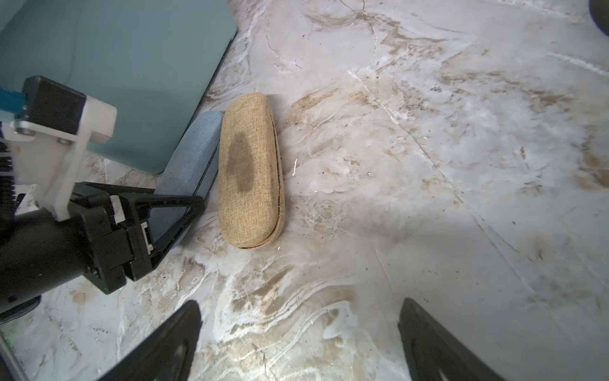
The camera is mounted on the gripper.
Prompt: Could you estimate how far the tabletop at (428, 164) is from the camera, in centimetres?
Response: ~17 centimetres

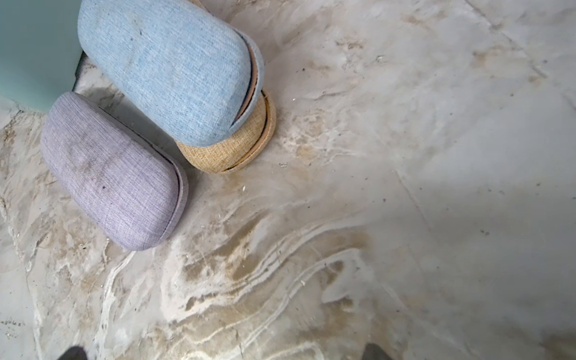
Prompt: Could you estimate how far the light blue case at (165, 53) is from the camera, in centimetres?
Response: ~15 centimetres

